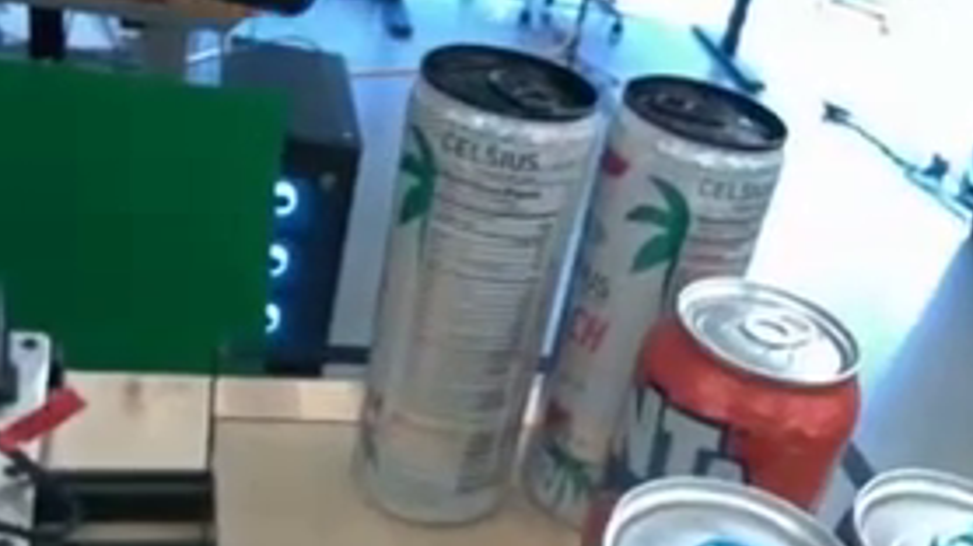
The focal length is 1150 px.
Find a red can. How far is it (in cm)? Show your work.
Position in the image: (740, 414)
Edge pixels: (629, 402), (836, 469)
Span in pixels = sqrt((836 - 629)^2 + (469 - 402)^2) = 218 px
True span: about 6.0 cm
Depth = focal length * true span / span in pixels = 1150 * 6.0 / 218 = 31.7 cm
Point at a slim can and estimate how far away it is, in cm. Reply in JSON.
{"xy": [498, 131], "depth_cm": 32.0}
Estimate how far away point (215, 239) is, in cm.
152.6
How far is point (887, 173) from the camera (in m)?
3.969
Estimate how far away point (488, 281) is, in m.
0.346
